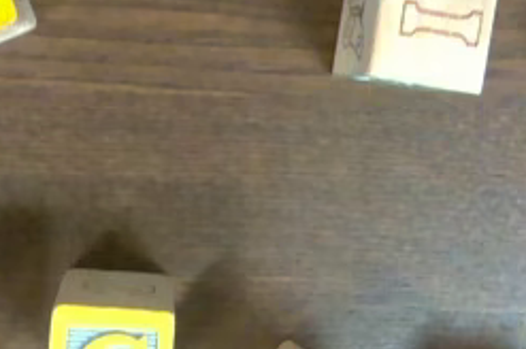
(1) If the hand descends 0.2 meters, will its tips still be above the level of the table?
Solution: Nope
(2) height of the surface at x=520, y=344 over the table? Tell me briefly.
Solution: Its height is 0.000 meters.
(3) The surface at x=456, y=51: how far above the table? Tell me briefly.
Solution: It's 0.030 meters up.
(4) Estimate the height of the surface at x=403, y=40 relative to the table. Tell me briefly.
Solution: It's 0.031 meters up.
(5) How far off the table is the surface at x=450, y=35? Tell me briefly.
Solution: It's 0.031 meters up.
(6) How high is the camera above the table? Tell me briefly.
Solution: It's 0.196 meters up.
